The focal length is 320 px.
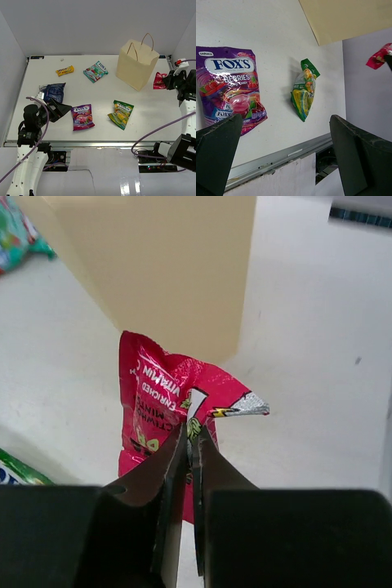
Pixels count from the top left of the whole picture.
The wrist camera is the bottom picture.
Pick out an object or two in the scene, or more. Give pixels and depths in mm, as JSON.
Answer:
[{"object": "tiny red pouch", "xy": [158, 400], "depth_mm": 142}]

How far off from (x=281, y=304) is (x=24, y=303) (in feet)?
1.133

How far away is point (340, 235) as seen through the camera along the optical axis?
441 mm

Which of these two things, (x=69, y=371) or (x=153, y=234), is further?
(x=69, y=371)

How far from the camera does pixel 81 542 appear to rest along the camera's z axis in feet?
0.112

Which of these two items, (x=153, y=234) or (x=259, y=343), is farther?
(x=259, y=343)

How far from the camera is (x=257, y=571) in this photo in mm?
29

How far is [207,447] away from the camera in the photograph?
0.367 feet

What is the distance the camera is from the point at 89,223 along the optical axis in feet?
0.486

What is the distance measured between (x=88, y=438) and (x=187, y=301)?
21.7 centimetres

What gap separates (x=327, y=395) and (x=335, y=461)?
0.076 m

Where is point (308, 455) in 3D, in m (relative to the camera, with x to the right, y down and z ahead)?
(0.124, 0.070, 0.348)

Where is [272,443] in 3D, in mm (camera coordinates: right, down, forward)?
(86, 57, 356)

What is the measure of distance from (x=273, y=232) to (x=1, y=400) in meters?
0.424

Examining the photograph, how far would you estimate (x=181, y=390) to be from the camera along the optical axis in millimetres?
138

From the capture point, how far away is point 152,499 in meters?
0.064

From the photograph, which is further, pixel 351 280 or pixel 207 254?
pixel 351 280

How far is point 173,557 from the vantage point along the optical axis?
0.095 metres
